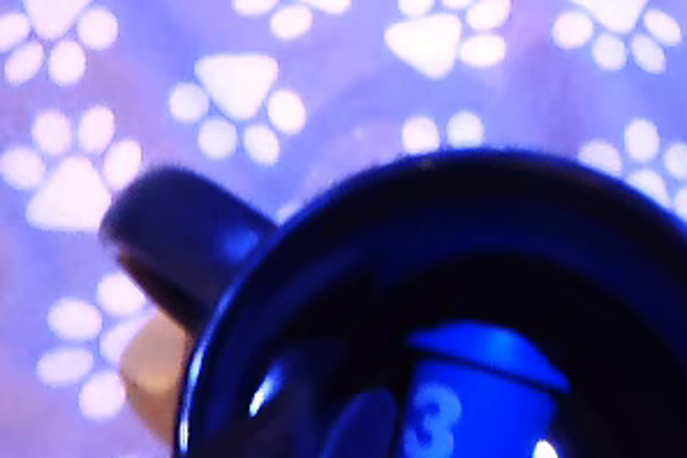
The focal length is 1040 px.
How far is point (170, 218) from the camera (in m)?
0.161
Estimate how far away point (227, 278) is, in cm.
15.2
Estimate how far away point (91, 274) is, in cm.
24.0
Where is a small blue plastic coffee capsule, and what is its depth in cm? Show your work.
Location: (484, 389)
Opposite edges: (404, 428), (533, 457)
Size in pixels = √((533 - 404)² + (457 - 428)²) = 132 px
Actual size ≈ 2.5 cm
Depth = focal length × actual size / size in pixels = 1040 × 2.5 / 132 = 19.7 cm
